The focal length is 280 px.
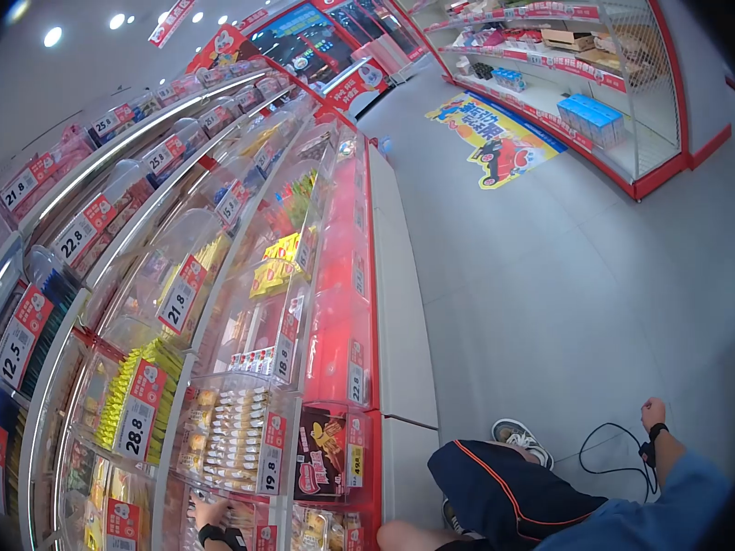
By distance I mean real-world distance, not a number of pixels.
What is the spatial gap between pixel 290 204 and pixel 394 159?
53.48 inches

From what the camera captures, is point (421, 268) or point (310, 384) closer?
point (310, 384)

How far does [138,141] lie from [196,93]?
12.01 inches

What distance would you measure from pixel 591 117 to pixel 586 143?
127mm

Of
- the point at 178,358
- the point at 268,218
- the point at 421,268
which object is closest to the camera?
the point at 178,358

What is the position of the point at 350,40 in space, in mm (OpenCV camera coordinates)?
(-195, -3399, 3024)

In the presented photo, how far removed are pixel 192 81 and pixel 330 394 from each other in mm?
1313

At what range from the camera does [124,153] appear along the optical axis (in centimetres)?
66.4

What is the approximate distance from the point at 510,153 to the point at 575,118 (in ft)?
1.681

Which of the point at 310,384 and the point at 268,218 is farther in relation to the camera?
the point at 268,218

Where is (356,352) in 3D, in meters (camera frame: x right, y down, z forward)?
(-0.027, 0.197, 0.701)

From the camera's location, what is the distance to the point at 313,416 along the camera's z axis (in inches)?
22.83

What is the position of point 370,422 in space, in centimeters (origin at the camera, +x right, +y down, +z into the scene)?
(1.1, 35.6, 61.7)

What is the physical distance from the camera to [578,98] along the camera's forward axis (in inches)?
31.34

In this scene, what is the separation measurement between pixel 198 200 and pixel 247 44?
5.083ft

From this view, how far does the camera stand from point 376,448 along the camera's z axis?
23.11 inches

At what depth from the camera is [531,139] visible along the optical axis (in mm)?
1221

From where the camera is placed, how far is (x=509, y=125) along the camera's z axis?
1394 millimetres

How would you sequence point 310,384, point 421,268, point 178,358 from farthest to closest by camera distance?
point 421,268, point 310,384, point 178,358

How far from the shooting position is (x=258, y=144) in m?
1.123

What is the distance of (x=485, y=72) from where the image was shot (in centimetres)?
160.4

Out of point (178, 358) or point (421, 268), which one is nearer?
point (178, 358)

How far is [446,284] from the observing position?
3.899ft
